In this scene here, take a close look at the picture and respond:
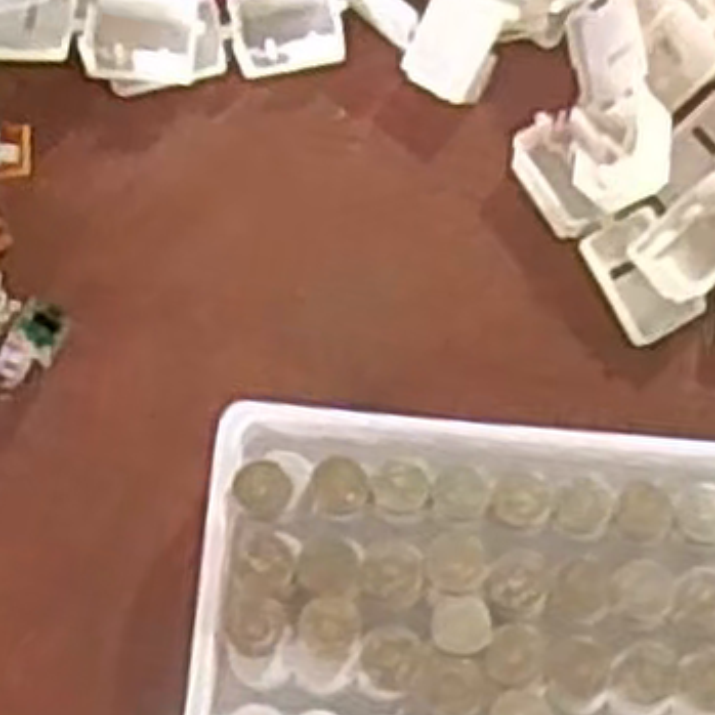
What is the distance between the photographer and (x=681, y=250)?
0.354m

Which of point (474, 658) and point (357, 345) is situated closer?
point (474, 658)

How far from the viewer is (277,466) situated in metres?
0.304

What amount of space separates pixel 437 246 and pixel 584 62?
2.29 inches

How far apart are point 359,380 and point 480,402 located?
2.7cm

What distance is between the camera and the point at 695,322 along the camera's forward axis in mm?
349

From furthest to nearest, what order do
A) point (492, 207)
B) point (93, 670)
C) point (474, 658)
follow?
point (492, 207) → point (93, 670) → point (474, 658)

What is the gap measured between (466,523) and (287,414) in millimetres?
41

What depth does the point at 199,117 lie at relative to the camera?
36.8cm

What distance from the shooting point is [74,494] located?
33.6 centimetres

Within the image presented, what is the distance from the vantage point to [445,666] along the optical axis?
0.289 metres

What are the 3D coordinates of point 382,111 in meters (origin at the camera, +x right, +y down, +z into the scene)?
(0.006, -0.058, 0.369)

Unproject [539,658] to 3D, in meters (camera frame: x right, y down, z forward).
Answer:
(0.033, 0.055, 0.291)

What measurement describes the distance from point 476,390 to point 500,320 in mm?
17

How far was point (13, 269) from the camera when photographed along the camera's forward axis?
0.353 meters

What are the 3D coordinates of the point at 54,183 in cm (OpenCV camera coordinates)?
(-7.0, -4.0, 36.4)

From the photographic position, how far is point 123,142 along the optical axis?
36.7 cm

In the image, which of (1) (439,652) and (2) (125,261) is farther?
(2) (125,261)

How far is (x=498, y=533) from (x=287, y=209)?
3.85 inches

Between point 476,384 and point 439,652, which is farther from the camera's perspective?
point 476,384

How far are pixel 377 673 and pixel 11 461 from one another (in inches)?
3.85

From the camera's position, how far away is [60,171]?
366mm

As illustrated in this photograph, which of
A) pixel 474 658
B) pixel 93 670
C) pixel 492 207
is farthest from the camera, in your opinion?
pixel 492 207
